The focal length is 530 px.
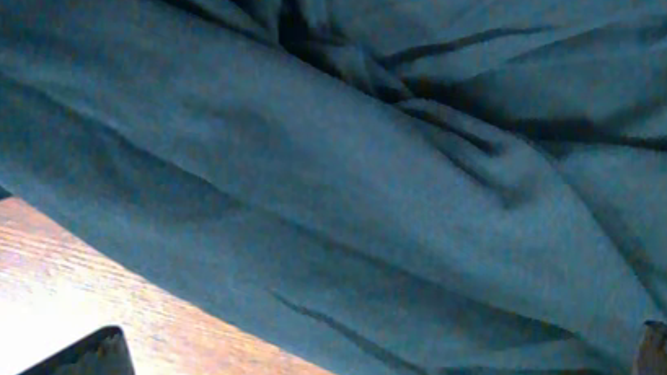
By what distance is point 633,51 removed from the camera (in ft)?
0.716

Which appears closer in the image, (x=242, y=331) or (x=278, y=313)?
(x=278, y=313)

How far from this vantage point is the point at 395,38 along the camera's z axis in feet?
0.738

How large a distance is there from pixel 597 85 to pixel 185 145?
0.179 meters

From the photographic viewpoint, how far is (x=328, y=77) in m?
0.213

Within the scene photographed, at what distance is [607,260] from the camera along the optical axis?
0.699 ft

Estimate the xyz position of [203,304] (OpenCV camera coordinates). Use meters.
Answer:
(-0.054, 0.049, 0.232)

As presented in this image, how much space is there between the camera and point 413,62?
0.737 ft

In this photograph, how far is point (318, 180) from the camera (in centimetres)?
22.0

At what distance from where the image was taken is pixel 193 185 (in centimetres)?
22.4

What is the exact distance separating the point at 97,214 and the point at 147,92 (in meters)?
0.053

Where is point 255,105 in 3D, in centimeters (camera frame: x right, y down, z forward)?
(-3.1, -3.3, 21.6)

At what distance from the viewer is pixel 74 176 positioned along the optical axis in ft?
0.728

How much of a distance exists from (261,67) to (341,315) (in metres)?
0.106

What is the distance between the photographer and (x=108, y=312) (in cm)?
25.1

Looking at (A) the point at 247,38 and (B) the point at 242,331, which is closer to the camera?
(A) the point at 247,38

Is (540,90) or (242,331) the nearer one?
(540,90)

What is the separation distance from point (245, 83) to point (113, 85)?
5.3 centimetres

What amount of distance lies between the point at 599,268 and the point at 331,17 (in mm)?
156

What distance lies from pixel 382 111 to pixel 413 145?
0.018 m

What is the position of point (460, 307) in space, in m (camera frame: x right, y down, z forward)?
(0.055, 0.052, 0.226)
